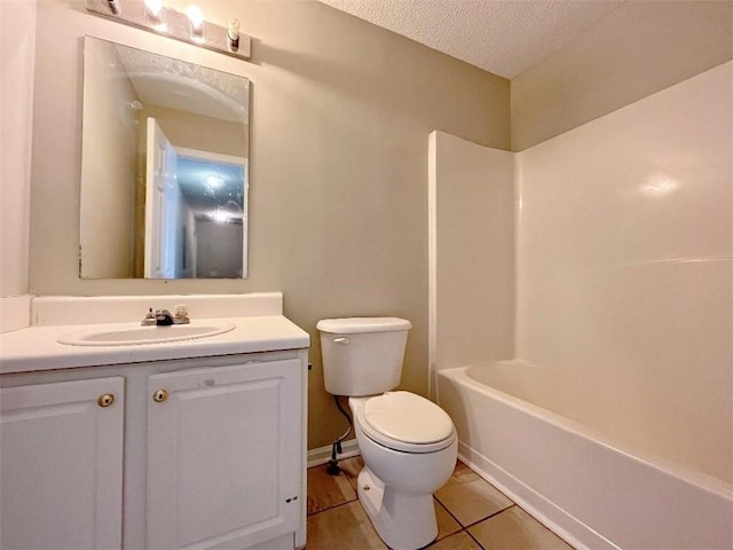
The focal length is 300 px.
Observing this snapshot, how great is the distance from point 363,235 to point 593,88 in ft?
5.04

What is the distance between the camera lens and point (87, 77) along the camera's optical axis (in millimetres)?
1145

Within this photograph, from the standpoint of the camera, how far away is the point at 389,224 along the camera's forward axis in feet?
5.67

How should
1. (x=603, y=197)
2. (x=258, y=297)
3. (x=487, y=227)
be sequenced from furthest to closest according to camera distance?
(x=487, y=227) > (x=603, y=197) > (x=258, y=297)

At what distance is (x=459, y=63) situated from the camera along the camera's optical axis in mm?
1964

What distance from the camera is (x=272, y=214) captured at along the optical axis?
1.44 metres

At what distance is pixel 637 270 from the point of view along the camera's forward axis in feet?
4.83

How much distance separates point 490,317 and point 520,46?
1688 mm

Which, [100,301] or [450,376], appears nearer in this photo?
[100,301]

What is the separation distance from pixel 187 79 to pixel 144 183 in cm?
50

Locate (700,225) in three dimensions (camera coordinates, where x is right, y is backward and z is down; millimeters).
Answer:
(1417, -1277, -211)

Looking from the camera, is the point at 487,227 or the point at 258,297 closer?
the point at 258,297

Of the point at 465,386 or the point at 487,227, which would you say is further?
the point at 487,227

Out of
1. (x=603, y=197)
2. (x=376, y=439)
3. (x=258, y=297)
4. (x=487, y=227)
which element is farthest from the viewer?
(x=487, y=227)

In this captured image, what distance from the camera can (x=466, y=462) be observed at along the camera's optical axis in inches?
62.3

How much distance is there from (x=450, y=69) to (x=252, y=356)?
207cm

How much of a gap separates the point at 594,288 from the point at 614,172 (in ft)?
2.01

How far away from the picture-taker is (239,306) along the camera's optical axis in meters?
1.32

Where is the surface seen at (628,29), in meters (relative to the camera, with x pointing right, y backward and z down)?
(1.34, -1.54, -1.26)

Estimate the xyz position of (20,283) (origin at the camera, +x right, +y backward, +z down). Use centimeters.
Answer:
(-119, -103, 3)

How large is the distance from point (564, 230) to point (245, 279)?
5.93 feet

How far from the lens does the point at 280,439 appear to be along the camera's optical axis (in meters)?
0.94

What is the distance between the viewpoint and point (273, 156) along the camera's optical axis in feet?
4.75
